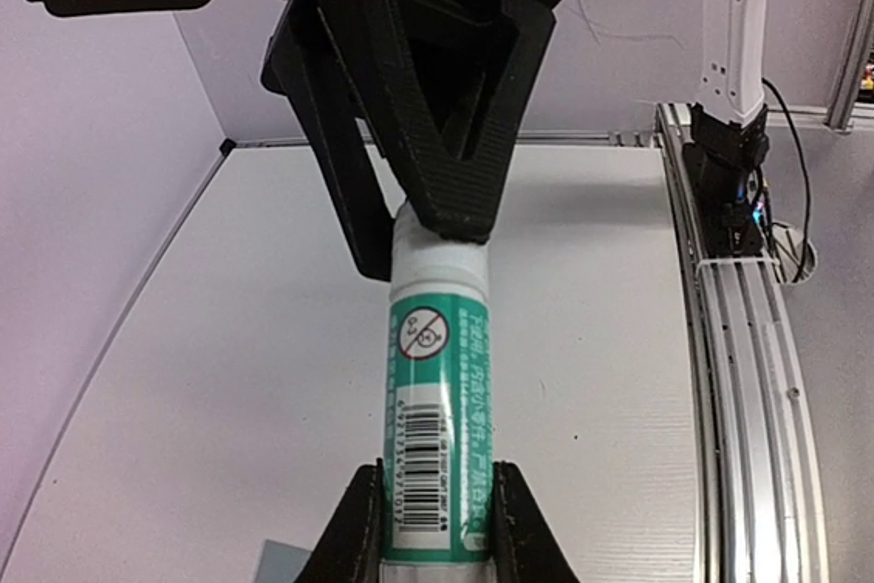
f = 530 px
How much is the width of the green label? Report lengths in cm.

1.8 cm

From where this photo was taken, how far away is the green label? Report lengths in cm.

I'd estimate 8.5 cm.

